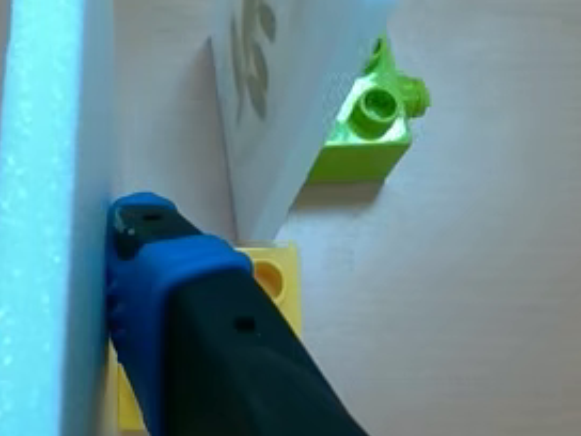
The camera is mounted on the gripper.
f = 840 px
### Find out if the spot at (13, 248) is farther than 2 inches from the camera
A: Yes
B: No
A

### what is distance of the white leaf card located at (48, 18) to the camera
A: 3.3 inches
B: 4.7 inches
A

### Find the distance between the spot at (475, 343) and the white leaf card located at (48, 18).
A: 6.0 inches
B: 12.8 inches
A

### how far away is the spot at (135, 167) from the camera in this shot
A: 19.6 inches
B: 8.2 inches
C: 12.7 inches
B

### i need the depth for the spot at (353, 169)
A: 8.4 inches
B: 13.0 inches
A

### Say which is more distant from the camera: the spot at (129, 43) or the spot at (227, 432).
A: the spot at (227, 432)
B: the spot at (129, 43)
B

### Which one is closer to the lens, the spot at (475, 343) or the spot at (52, 383), in this image?
A: the spot at (475, 343)
B: the spot at (52, 383)
B

